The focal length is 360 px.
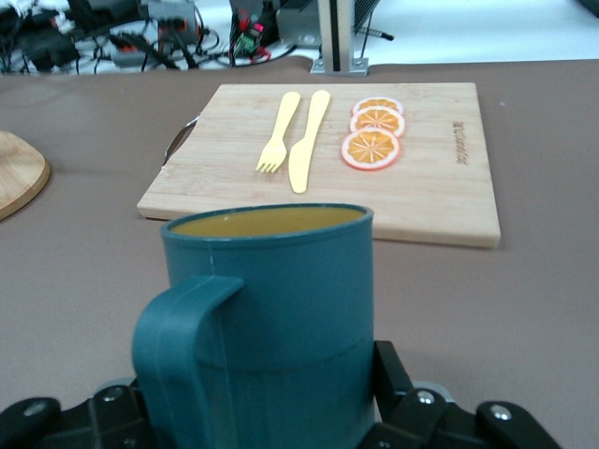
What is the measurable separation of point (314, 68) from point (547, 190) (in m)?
0.342

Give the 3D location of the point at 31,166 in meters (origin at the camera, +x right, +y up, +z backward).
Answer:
(-0.334, 0.077, -0.443)

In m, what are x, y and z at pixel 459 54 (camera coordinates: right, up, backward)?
(0.229, 0.254, -0.525)

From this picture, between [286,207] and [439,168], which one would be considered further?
[439,168]

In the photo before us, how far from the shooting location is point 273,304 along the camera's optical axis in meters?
0.102

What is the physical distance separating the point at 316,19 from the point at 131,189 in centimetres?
39.5

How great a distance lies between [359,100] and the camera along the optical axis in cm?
43.1

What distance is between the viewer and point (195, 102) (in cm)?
51.5

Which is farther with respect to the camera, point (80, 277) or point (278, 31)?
point (278, 31)

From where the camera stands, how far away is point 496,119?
403 mm

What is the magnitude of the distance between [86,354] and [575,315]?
355 millimetres

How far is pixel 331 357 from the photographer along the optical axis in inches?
4.45

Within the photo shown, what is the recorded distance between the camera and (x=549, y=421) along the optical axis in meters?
0.208

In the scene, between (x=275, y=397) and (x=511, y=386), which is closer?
(x=275, y=397)

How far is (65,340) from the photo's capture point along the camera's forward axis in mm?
284

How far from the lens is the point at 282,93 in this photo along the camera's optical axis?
46.6 centimetres

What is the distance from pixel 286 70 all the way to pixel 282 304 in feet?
1.661

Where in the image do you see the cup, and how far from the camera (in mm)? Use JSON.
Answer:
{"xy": [282, 299], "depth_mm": 103}
